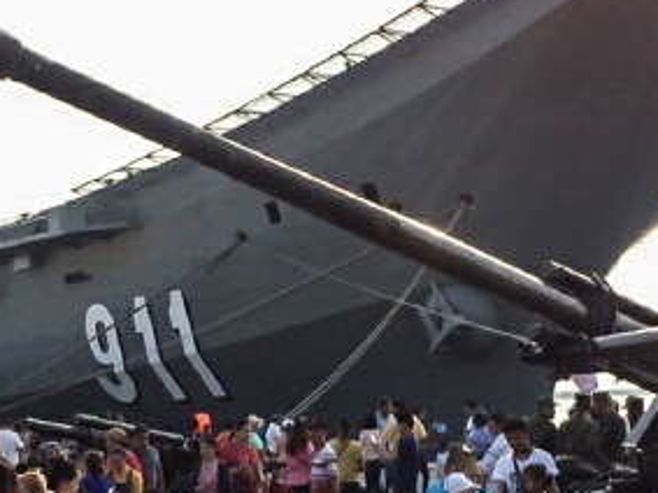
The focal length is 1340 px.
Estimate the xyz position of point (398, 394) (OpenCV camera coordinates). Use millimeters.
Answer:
(1152, 2441, 22146)

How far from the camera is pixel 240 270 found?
22.5 metres

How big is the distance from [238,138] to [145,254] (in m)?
3.28

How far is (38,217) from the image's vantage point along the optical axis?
1020 inches

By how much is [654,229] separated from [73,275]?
35.7 feet

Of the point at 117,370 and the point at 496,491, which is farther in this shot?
the point at 117,370

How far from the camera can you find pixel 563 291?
346 inches

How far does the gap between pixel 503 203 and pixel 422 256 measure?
13.0 metres

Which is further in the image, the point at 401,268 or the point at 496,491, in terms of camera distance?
the point at 401,268

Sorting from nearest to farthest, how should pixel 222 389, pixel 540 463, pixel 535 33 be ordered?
pixel 540 463 → pixel 535 33 → pixel 222 389

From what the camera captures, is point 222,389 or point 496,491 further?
point 222,389

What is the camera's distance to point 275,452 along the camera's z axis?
1518 centimetres

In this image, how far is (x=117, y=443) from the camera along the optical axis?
33.8 ft

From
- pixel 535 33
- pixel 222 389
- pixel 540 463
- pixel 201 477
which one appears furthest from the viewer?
pixel 222 389

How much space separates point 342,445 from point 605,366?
4612mm

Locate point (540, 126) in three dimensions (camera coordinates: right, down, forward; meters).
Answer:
(3.21, -1.82, 20.38)

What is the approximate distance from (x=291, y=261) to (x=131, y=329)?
13.5 feet

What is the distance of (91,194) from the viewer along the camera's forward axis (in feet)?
82.3

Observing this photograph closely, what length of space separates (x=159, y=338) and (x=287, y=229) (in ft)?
11.7

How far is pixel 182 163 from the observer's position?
23.5 m

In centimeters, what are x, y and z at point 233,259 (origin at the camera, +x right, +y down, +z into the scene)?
(-160, 22, 2256)

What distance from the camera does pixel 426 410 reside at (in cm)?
2189

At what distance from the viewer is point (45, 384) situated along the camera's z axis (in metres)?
26.4
